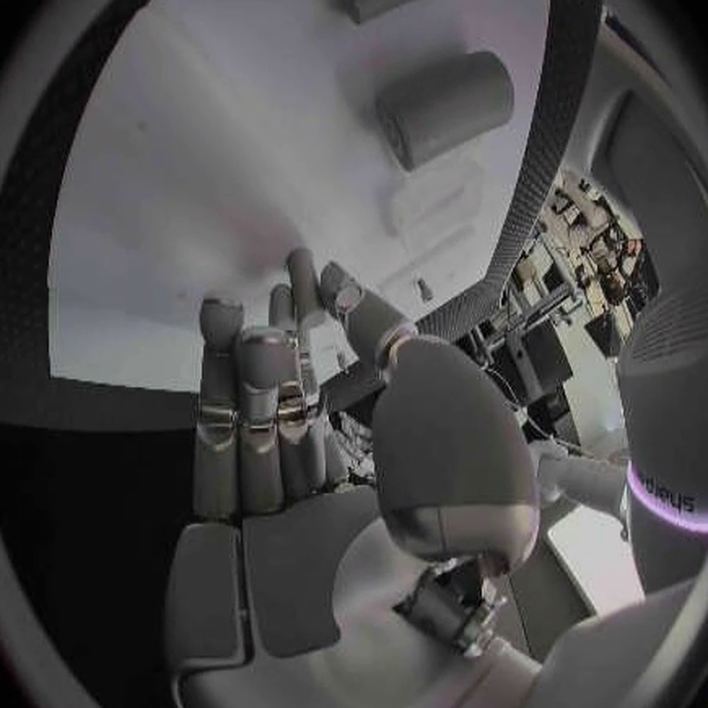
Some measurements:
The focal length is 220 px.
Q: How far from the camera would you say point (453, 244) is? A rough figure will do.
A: 0.20m
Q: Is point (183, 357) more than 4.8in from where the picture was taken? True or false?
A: true
